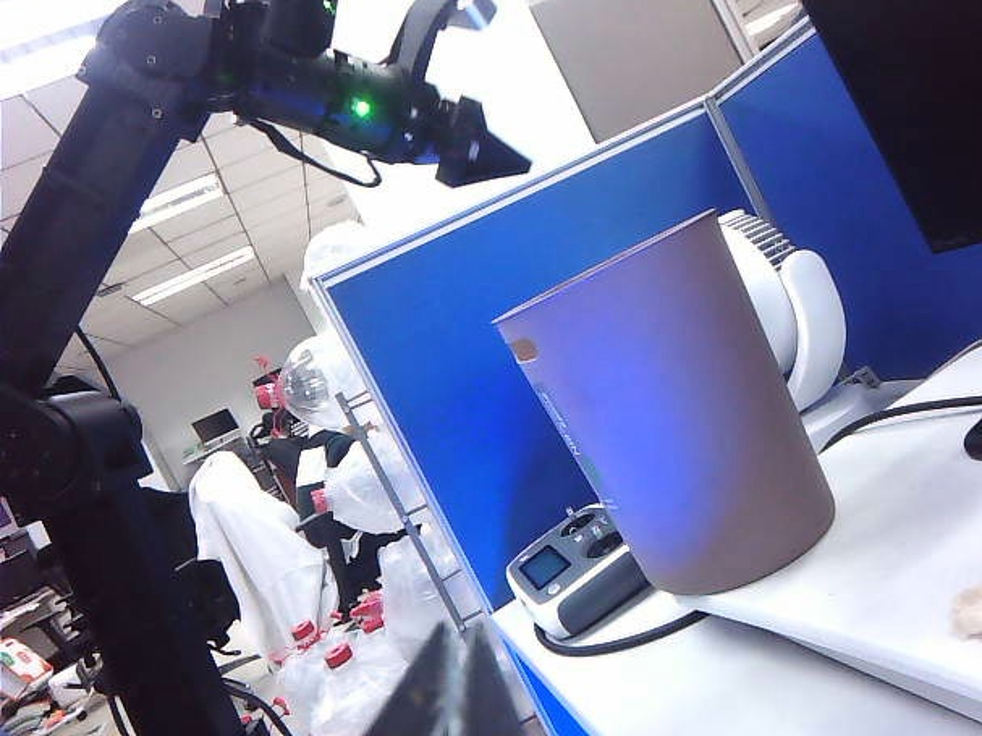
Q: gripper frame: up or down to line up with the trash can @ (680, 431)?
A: down
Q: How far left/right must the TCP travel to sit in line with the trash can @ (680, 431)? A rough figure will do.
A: right: 0.11 meters
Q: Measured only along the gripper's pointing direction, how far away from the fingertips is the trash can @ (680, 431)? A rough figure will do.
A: 0.35 meters
